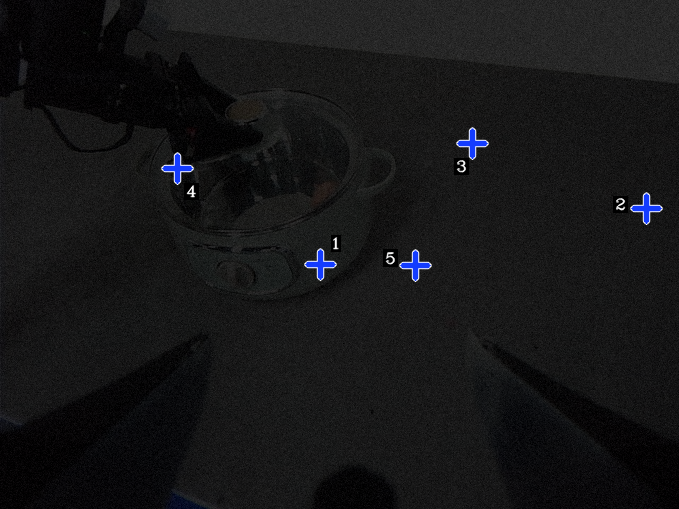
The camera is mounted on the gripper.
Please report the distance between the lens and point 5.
58.4 cm

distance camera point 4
54.7 cm

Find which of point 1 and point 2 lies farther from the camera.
Point 2

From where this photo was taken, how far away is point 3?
70.9 cm

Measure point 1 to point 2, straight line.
41.8 cm

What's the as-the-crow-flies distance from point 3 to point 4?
41.7 cm

